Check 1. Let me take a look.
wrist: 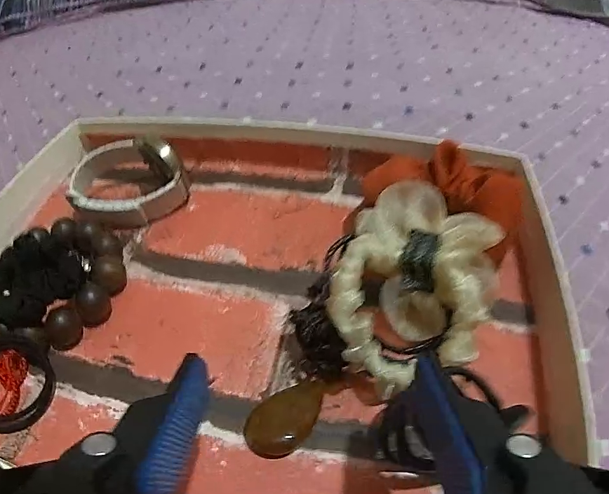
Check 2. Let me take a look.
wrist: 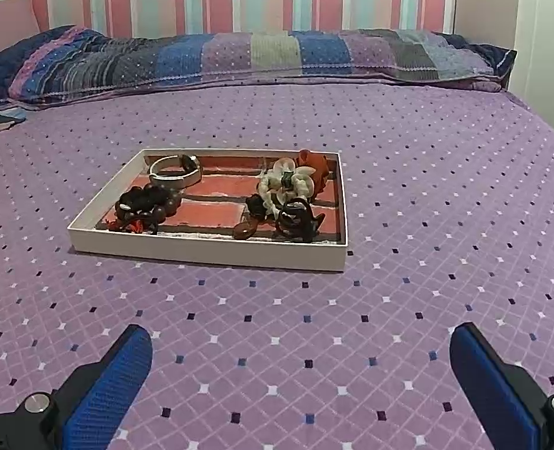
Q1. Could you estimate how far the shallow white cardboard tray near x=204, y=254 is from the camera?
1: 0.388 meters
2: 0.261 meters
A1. 1

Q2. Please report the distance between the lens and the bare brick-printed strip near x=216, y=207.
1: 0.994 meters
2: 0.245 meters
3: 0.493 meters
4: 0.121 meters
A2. 3

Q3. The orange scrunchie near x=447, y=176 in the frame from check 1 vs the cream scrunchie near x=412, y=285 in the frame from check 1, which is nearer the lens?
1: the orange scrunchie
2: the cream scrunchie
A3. 2

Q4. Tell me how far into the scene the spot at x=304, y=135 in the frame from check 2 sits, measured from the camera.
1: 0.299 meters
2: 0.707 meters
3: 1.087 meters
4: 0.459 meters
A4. 2

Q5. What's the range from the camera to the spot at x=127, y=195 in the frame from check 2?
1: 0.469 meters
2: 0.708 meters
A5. 1

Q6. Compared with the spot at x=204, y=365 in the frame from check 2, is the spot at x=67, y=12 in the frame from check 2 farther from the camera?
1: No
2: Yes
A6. 2

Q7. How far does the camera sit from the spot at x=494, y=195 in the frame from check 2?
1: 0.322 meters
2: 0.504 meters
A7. 2

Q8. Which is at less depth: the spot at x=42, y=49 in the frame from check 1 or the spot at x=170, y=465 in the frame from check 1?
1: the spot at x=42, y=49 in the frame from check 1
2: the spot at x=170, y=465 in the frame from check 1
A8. 2

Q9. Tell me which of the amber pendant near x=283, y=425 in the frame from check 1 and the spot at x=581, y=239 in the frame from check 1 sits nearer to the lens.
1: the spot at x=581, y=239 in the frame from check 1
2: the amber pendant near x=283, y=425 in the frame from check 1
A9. 2

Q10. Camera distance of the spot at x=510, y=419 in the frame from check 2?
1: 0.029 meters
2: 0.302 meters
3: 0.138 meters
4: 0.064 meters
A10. 4

